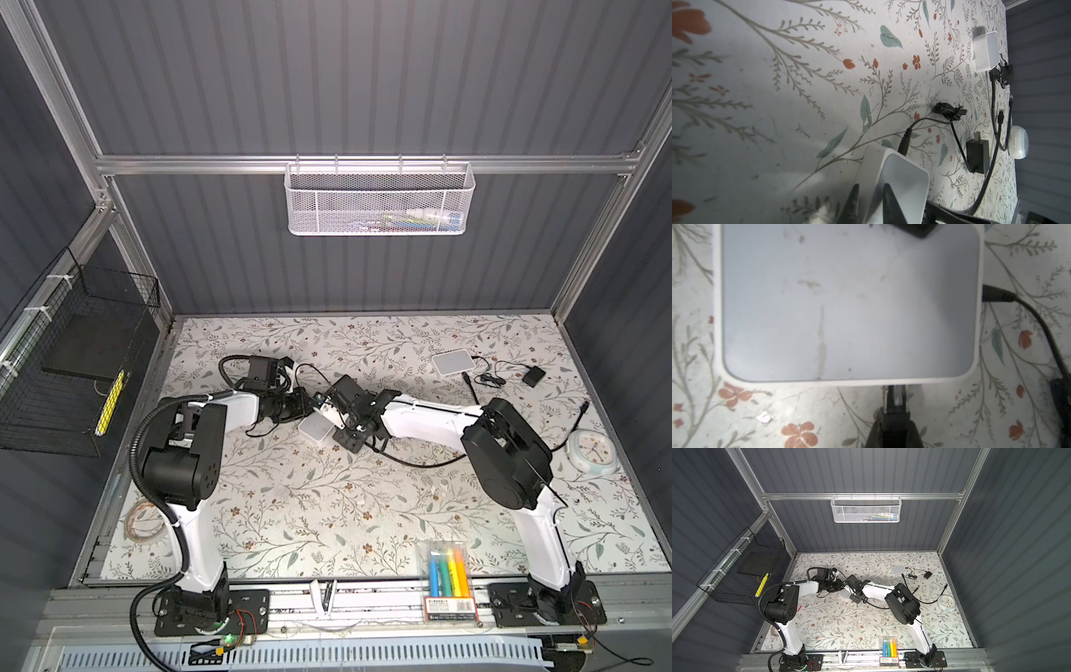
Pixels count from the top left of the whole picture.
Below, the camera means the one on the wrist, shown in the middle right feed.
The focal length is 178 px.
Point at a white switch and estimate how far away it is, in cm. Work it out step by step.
Position in the image: (848, 285)
Edge pixels: (713, 282), (982, 284)
Span in the image = √((982 − 713)² + (284 − 282)²) = 269 px
Physical span ≈ 10.9 cm
Depth = focal length × physical span ÷ span in the image = 178 × 10.9 ÷ 269 = 7.2 cm
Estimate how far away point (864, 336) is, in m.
0.075
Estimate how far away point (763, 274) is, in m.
0.068
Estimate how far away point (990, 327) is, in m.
0.108
